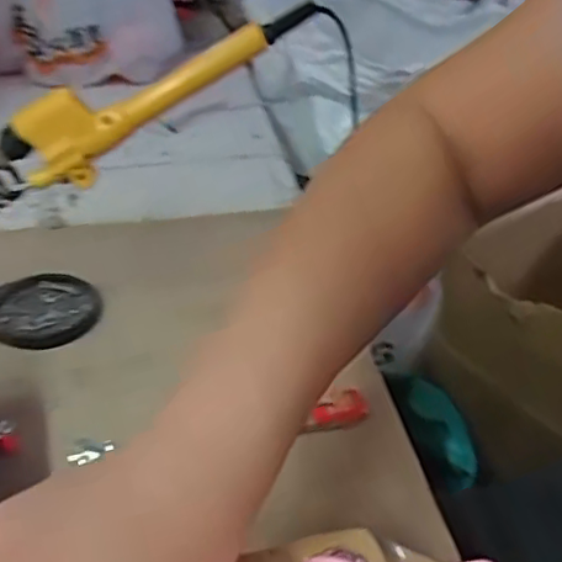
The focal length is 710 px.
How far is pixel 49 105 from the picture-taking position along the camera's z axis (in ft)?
1.255

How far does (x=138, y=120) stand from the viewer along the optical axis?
1.295 ft

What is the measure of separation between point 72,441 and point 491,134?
0.261 meters

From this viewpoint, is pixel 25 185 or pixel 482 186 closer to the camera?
pixel 482 186

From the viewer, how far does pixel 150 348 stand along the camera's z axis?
16.64 inches

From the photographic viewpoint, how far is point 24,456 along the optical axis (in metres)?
0.366

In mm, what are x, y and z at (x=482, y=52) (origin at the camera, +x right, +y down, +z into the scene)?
(91, -103, 330)

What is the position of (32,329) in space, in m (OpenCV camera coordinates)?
(-0.157, 0.031, 0.443)

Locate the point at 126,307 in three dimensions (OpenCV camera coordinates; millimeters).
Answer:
(-101, 17, 462)

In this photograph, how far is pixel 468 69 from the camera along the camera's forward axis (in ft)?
1.089

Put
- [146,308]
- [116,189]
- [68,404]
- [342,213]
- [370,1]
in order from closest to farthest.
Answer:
[342,213] < [68,404] < [146,308] < [116,189] < [370,1]

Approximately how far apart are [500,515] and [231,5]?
3.074 feet

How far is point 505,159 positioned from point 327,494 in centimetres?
18.2

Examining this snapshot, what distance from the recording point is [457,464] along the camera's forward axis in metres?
0.801

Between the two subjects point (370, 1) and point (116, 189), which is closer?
point (116, 189)

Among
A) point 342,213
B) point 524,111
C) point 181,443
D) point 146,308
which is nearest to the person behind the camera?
point 181,443

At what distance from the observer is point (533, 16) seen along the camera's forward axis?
0.318 m

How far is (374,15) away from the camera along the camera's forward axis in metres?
1.277

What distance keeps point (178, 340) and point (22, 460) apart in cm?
11.1

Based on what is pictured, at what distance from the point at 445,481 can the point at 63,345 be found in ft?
1.684

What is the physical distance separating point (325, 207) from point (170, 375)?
153mm

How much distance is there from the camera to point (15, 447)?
0.369m

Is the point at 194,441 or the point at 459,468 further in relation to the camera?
the point at 459,468
